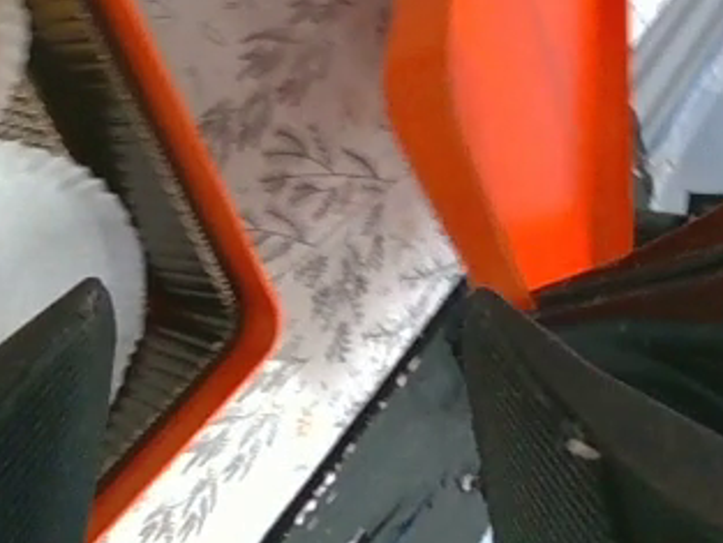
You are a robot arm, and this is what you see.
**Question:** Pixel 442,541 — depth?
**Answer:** roughly 49.3 centimetres

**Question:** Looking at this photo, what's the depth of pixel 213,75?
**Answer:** roughly 34.6 centimetres

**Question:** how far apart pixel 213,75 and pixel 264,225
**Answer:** roughly 6.2 centimetres

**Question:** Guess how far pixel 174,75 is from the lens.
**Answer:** roughly 33.2 centimetres

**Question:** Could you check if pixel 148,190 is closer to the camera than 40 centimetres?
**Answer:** yes

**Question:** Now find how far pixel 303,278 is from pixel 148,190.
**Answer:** roughly 11.8 centimetres

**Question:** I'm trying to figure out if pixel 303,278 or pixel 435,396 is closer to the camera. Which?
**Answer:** pixel 303,278

